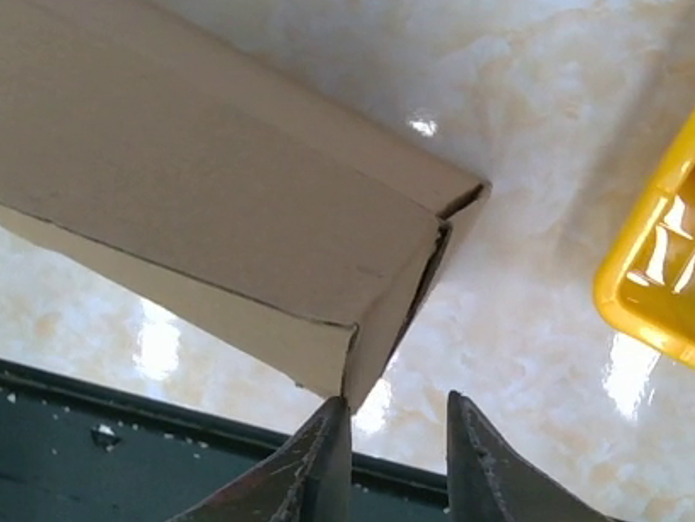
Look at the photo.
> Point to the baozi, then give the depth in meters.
I don't see a baozi.
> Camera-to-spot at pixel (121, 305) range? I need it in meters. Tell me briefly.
Somewhere near 0.417 m.
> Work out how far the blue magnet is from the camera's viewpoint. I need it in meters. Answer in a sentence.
This image doesn't seem to have a blue magnet in it.
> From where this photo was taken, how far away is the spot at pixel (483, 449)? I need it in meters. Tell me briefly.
0.104 m, roughly.
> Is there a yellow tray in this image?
Yes
